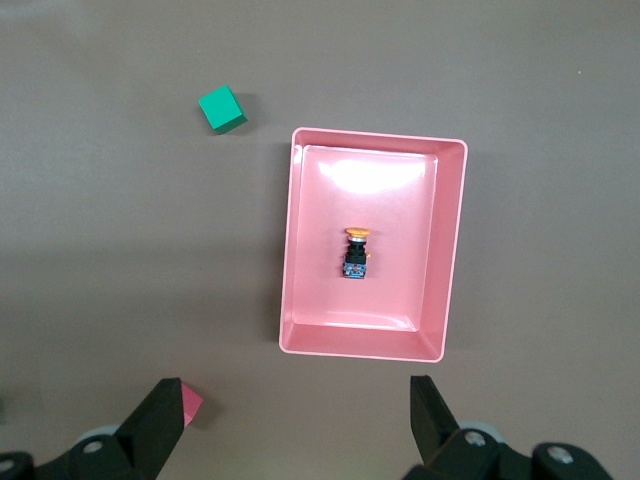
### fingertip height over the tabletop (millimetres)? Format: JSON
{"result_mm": 484}

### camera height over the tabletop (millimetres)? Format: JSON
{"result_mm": 639}

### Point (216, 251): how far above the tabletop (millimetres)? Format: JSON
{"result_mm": 0}

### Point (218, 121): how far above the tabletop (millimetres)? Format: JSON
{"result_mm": 47}

